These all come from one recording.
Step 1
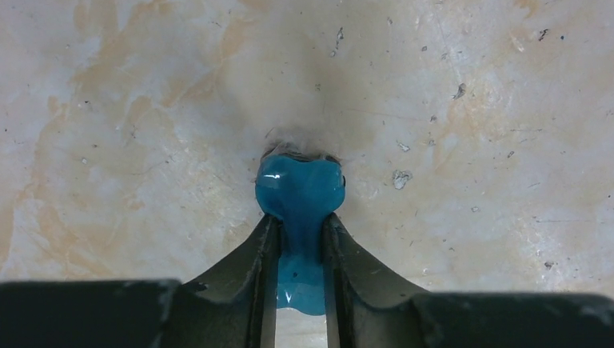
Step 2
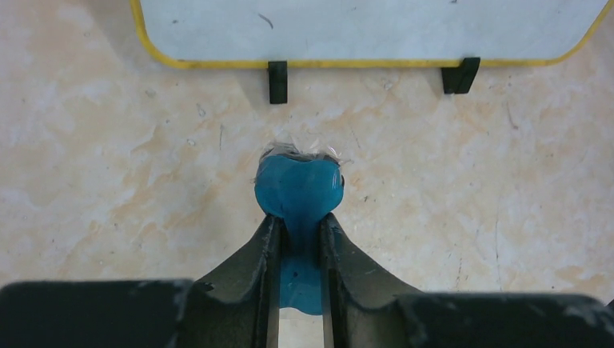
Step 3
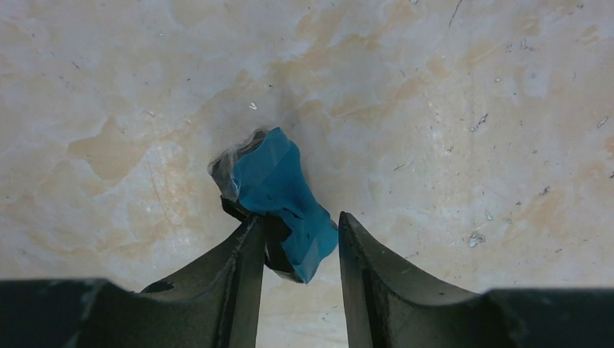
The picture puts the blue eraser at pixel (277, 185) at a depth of 13.1 centimeters.
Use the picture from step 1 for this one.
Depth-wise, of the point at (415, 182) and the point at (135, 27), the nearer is the point at (135, 27).
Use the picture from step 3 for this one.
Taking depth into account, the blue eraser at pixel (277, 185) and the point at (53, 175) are 13.1 centimeters apart.
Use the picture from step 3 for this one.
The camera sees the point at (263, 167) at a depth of 12.8 centimeters.
